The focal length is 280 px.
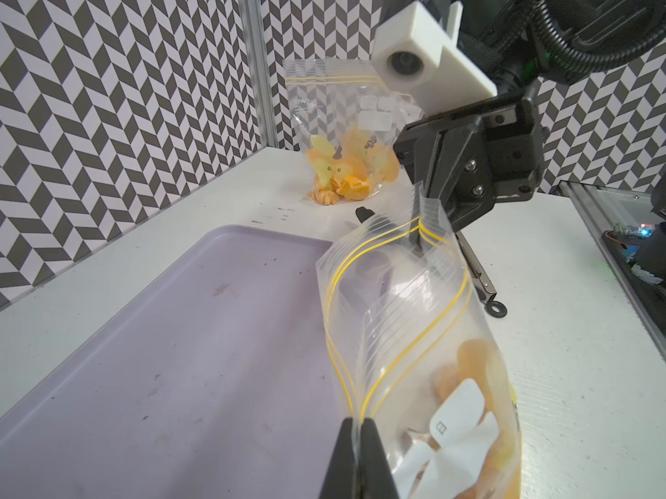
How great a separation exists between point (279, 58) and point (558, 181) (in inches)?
27.08

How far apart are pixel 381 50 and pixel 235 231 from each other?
339 millimetres

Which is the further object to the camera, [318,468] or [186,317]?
[186,317]

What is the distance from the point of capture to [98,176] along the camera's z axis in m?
0.426

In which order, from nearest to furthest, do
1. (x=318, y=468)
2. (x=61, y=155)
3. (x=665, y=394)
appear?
(x=318, y=468) < (x=665, y=394) < (x=61, y=155)

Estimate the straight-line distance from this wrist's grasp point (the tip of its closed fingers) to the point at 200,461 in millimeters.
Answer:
179

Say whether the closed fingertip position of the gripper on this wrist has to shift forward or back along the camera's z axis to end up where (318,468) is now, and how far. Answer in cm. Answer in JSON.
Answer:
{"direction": "forward", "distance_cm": 10.8}

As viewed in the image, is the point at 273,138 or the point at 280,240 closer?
the point at 280,240

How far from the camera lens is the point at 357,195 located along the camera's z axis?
504mm

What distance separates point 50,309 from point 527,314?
54.4 centimetres

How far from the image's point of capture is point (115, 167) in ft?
1.459

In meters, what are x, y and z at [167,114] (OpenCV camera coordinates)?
(-0.287, -0.218, 0.509)

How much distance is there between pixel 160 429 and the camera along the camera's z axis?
0.222 metres

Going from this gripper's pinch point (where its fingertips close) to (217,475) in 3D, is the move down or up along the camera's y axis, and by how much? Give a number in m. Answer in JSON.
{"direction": "down", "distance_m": 0.099}

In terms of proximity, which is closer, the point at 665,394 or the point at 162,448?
the point at 162,448

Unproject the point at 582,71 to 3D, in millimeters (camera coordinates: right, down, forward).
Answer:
(152, -102, 169)

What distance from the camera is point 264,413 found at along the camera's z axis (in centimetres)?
23.1

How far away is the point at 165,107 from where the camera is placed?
503 millimetres

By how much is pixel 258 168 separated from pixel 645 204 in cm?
77.5

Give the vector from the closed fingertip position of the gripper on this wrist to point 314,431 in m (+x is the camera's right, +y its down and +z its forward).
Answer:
(-0.018, 0.083, 0.126)

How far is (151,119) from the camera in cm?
48.4

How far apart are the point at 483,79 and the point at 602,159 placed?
1.968 feet

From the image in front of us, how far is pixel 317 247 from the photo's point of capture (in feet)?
1.320

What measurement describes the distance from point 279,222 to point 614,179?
0.683 meters

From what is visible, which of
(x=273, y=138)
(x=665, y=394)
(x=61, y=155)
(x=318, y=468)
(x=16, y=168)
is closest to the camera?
(x=318, y=468)

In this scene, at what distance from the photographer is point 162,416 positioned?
231 millimetres

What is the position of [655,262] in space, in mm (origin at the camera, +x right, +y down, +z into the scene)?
(404, 14, 332)
